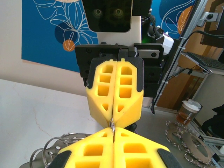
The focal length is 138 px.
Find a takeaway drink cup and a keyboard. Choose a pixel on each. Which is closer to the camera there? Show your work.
Takeaway drink cup: pixel (188, 112), depth ~ 78.9 cm
Keyboard: pixel (206, 61), depth ~ 67.2 cm
Compare the depths: 67.2 < 78.9
Closer to the camera: keyboard
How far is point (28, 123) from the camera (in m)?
0.529
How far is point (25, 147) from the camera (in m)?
0.441
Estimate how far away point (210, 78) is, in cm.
224.3
